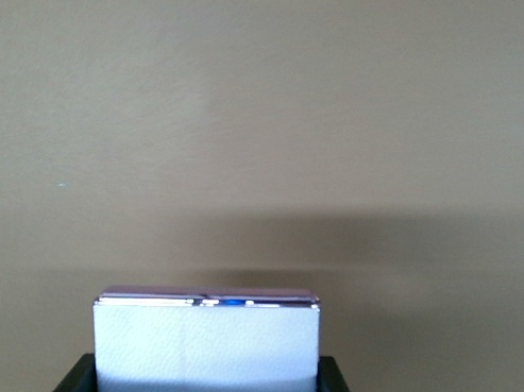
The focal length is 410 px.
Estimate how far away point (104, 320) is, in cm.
13.3
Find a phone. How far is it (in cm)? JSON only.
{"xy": [207, 371], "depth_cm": 13.3}
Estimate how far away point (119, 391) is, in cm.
13.5
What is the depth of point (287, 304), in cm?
13.1
